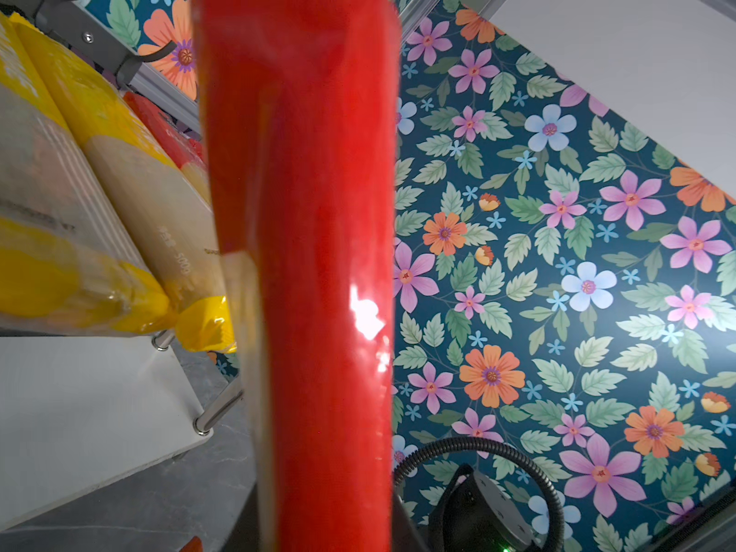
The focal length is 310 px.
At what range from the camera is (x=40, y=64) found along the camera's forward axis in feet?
0.603

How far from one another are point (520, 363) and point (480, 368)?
78mm

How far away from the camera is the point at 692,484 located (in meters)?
0.644

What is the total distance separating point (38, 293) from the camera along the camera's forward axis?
80 millimetres

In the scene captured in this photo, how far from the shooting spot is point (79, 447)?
1.024ft

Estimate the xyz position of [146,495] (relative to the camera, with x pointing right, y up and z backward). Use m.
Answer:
(-0.314, -0.293, -0.399)

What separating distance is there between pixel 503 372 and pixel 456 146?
0.465 metres

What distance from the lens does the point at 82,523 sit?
0.321 metres

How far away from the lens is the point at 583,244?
667mm

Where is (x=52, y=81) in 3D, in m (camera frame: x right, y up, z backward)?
(-0.209, 0.122, -0.179)

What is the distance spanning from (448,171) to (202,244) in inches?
24.85

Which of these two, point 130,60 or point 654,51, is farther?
point 654,51

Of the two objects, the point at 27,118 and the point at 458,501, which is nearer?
the point at 27,118

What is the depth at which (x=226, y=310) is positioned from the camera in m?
0.148

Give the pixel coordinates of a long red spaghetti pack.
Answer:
[308, 286]

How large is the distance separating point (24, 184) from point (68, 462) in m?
0.363

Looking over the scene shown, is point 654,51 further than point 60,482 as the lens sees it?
Yes

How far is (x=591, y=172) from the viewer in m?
0.665
